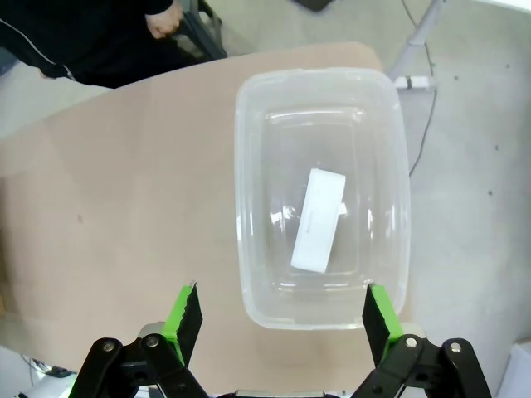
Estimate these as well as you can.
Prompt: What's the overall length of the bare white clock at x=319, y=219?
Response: 13.3 cm

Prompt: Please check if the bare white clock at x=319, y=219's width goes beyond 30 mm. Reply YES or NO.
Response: YES

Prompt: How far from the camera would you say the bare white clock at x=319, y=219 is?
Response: 38.6 cm

